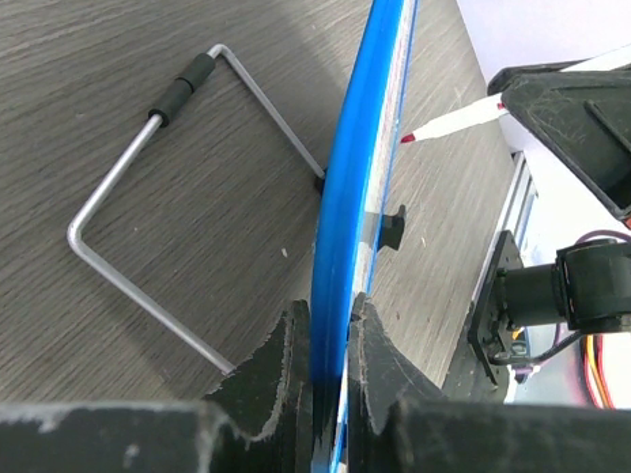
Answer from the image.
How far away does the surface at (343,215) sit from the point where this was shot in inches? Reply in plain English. About 4.1 inches from the camera.
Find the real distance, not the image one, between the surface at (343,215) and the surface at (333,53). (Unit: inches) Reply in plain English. Best guess: 12.3 inches.
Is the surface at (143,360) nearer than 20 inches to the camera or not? yes
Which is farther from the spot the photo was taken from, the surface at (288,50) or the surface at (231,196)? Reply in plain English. The surface at (288,50) is deeper.
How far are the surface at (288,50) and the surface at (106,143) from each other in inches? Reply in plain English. That's roughly 6.3 inches.
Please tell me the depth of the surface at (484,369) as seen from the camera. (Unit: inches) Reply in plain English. It's 19.9 inches away.
